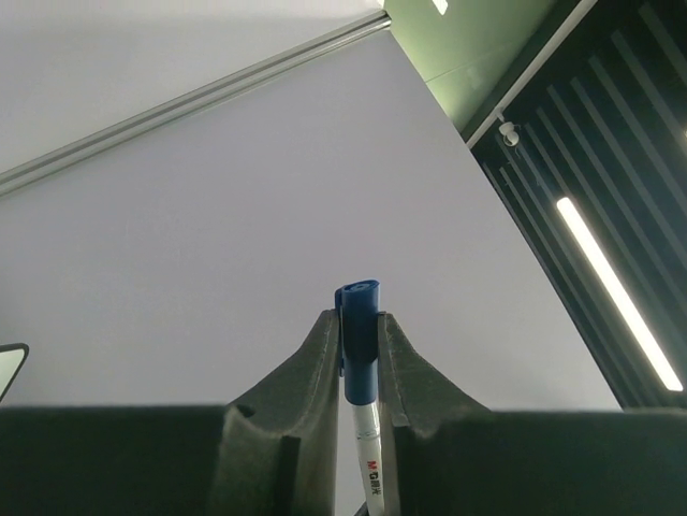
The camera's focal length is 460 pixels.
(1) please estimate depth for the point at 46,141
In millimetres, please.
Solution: 835
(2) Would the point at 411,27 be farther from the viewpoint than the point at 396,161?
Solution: yes
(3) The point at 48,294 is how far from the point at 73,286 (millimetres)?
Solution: 43
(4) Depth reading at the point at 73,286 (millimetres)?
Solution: 849
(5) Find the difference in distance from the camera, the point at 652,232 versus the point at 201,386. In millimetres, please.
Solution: 1370
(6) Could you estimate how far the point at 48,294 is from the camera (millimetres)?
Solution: 844
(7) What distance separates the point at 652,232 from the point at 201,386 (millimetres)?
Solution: 2285
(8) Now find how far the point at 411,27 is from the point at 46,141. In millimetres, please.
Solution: 1234
